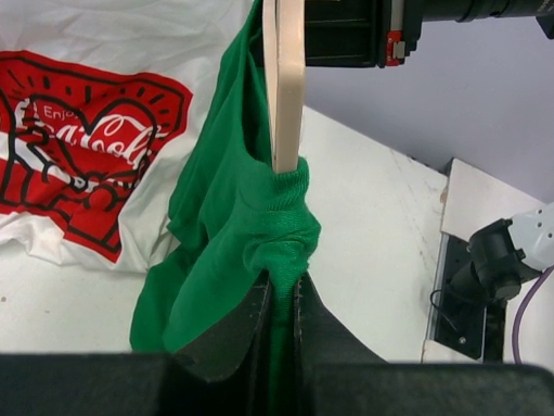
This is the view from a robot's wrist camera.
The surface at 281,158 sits 0.136 meters from the camera.
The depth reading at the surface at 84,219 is 0.525 meters.
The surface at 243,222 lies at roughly 0.152 meters from the camera.
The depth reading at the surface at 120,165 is 0.535 meters.
